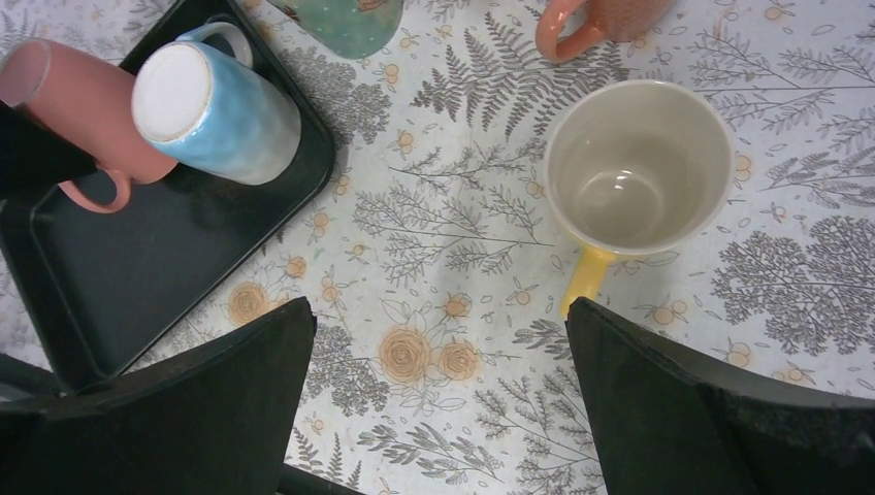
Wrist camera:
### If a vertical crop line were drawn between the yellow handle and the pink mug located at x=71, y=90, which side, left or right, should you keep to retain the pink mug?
left

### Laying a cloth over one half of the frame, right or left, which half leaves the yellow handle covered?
right

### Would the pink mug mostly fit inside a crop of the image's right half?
no

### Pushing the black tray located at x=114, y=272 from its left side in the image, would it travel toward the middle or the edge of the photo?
the middle

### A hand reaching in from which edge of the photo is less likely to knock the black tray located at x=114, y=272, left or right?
right

